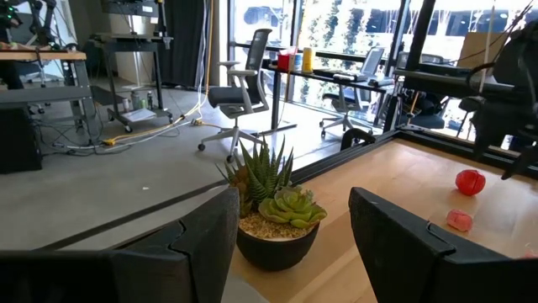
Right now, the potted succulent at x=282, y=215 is 196 mm from the gripper tips.
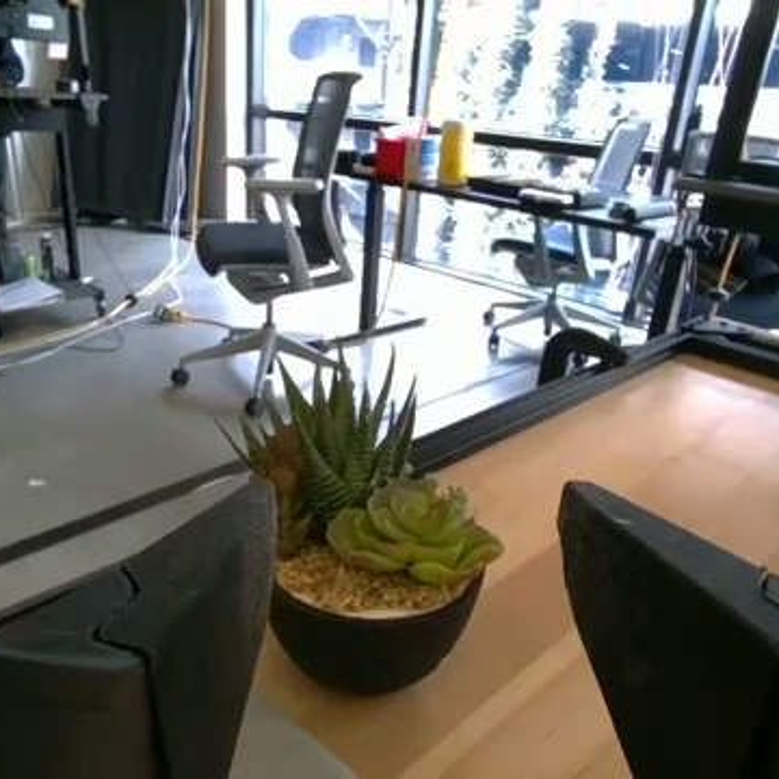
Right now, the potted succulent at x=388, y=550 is 196 mm from the gripper tips.
